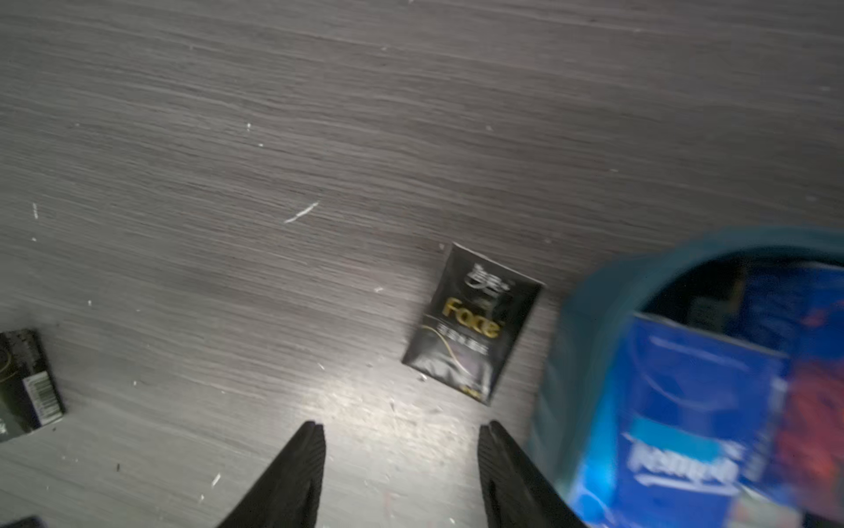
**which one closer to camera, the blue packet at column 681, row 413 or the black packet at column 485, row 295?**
the blue packet

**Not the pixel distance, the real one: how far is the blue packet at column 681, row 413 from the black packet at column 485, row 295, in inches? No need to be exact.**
3 in

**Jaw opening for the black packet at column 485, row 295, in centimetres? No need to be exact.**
4 cm

